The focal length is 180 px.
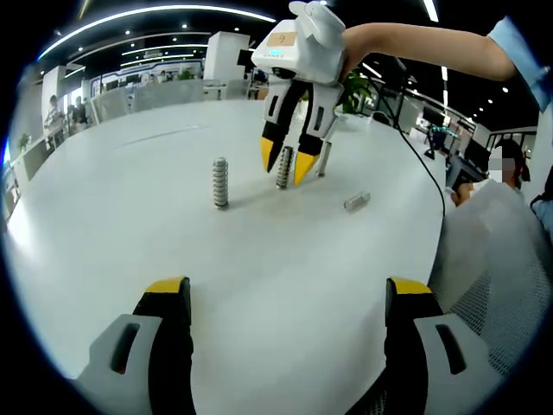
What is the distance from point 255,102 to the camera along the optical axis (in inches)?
39.83

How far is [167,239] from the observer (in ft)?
0.51

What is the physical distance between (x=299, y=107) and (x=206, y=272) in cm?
72.2

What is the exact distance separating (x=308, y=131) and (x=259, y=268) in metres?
0.15

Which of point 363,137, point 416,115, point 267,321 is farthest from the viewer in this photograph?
point 416,115

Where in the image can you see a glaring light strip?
[186,8]

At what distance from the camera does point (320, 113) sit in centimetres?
17.3

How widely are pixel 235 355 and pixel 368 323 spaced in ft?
0.35

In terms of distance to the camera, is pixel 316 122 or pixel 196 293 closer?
pixel 196 293

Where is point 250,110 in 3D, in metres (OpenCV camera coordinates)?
(-0.153, -0.421, 0.752)

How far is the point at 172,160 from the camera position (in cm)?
28.2

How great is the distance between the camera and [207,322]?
103mm

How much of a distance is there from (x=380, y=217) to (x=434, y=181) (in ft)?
1.38

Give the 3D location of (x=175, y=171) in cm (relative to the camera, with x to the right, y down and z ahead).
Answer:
(-17.3, -4.9, 25.4)

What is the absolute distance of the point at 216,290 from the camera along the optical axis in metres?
0.13

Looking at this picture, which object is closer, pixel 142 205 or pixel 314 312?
pixel 314 312

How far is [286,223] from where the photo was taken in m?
0.20

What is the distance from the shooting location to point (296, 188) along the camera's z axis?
0.26 meters
